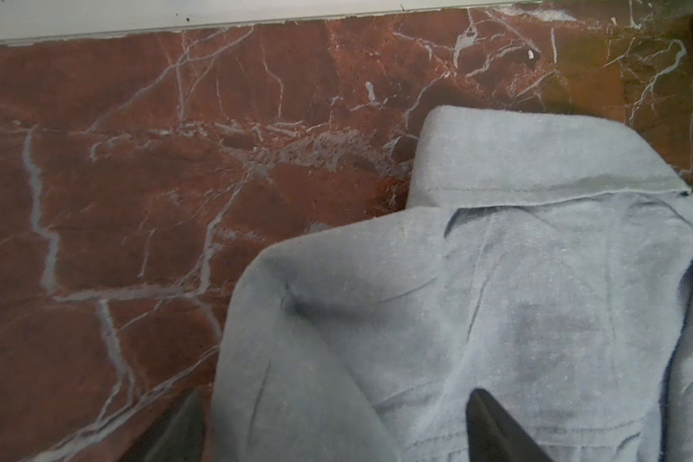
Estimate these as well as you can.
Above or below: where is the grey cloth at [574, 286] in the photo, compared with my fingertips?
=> Above.
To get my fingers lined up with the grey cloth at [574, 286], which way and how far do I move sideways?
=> 9.9 cm to the right.
